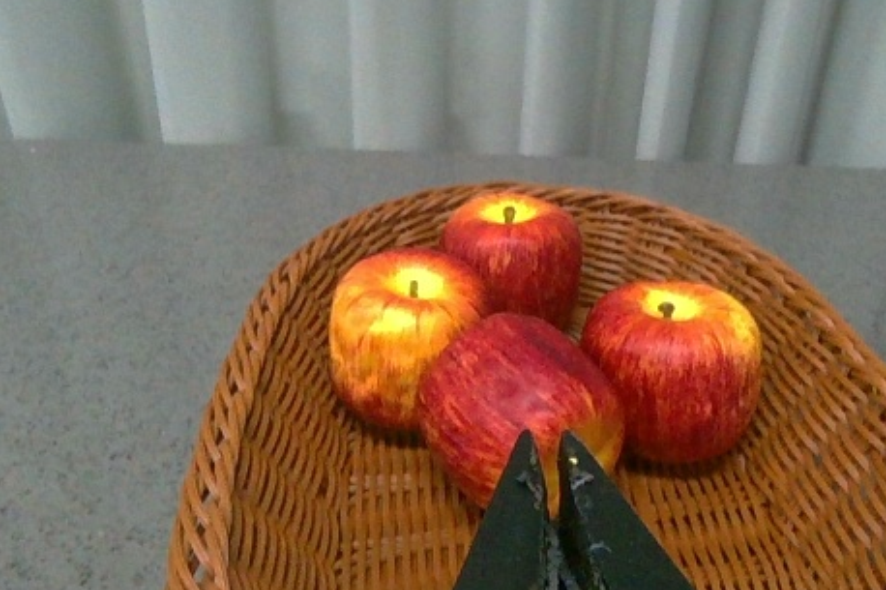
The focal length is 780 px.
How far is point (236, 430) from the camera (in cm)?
24.9
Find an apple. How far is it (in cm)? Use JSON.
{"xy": [676, 345], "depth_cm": 28.2}
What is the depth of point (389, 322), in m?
0.292
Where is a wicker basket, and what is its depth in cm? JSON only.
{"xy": [846, 540], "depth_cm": 26.1}
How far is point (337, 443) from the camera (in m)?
0.314
